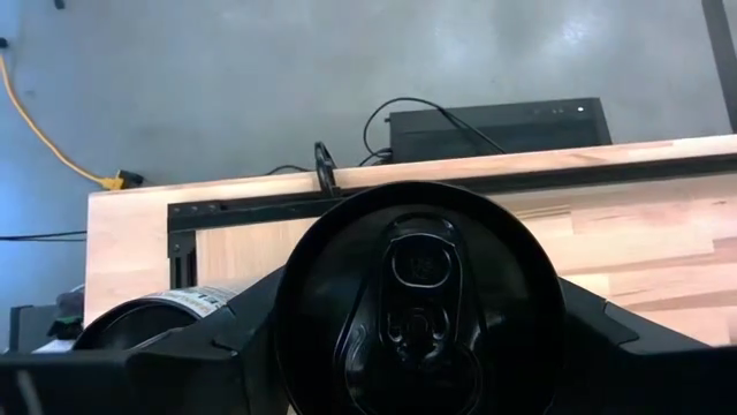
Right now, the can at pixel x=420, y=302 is 38 millimetres from the gripper tips.
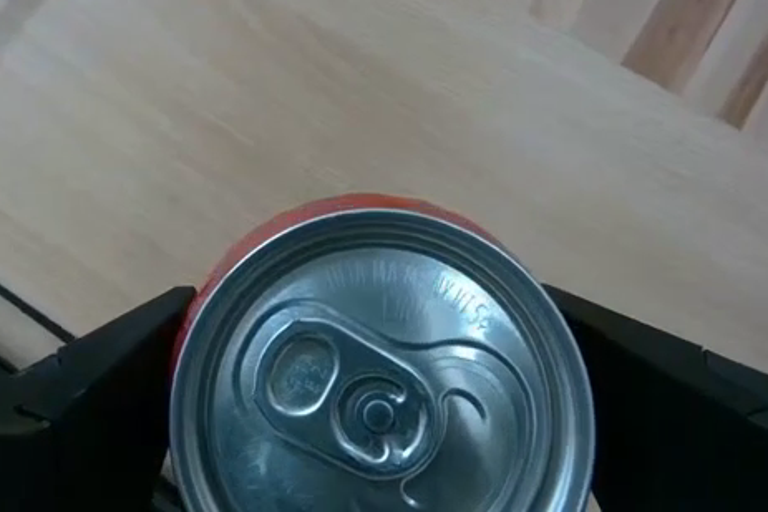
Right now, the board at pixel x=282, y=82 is 124 millimetres from the gripper tips.
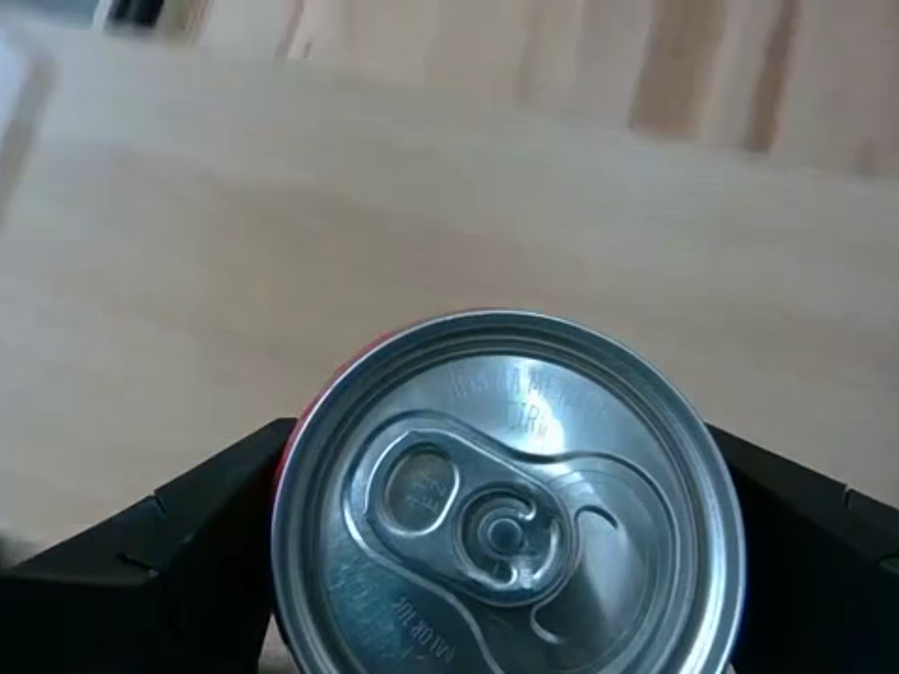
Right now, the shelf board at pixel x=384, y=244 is 125 millimetres from the gripper tips.
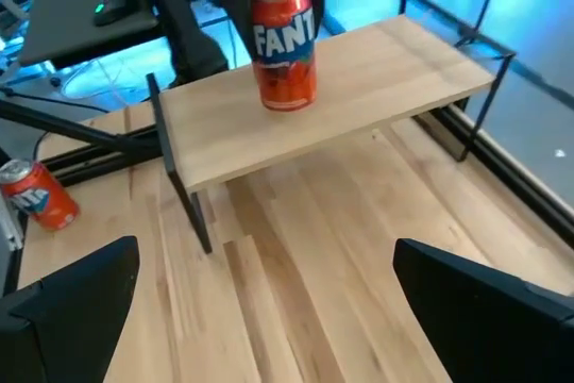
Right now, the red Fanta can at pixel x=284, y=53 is 288 millimetres from the gripper tips.
